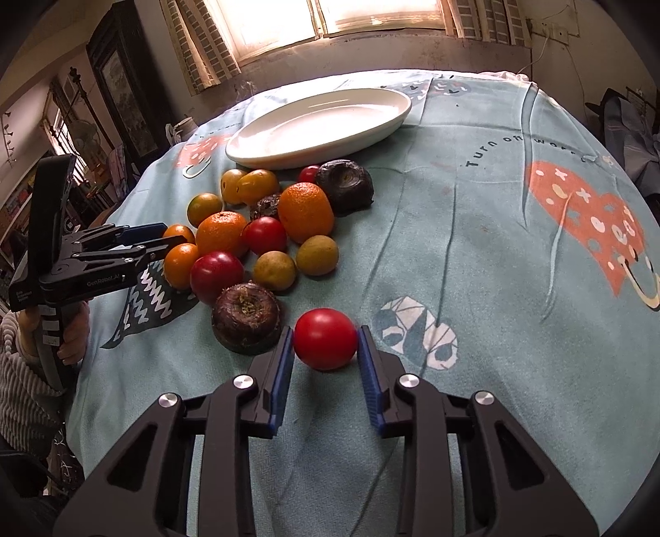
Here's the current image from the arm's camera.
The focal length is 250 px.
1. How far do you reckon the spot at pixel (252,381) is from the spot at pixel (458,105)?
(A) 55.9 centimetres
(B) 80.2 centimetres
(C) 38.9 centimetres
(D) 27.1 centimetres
C
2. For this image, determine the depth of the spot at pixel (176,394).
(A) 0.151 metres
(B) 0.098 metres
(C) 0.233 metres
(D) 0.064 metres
D
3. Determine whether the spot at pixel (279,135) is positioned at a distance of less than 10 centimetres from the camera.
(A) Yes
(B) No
B
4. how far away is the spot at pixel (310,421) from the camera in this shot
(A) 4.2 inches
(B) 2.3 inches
A
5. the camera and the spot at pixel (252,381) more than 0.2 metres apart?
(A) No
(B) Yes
A
